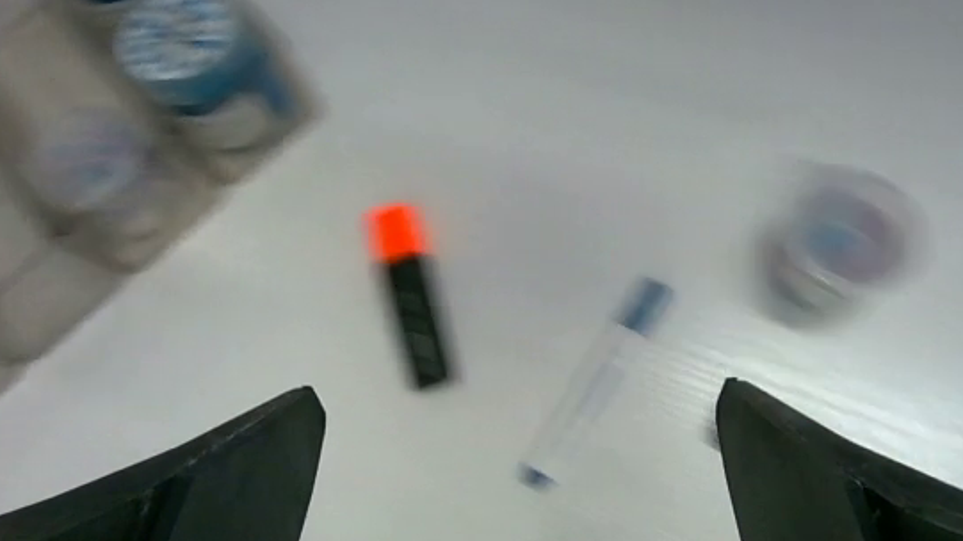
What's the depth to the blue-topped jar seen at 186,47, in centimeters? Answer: It's 36.6 cm away.
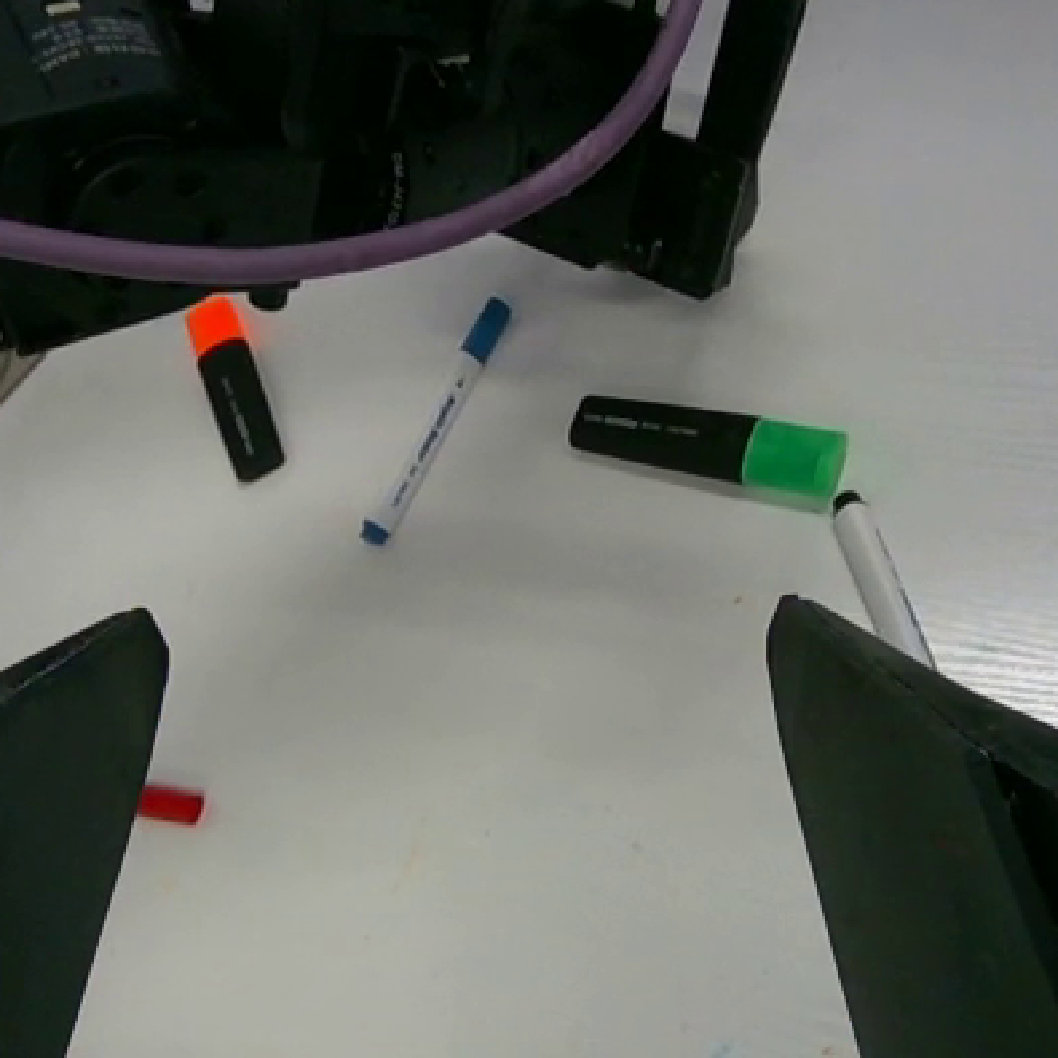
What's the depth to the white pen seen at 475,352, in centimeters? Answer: It's 45.8 cm away.
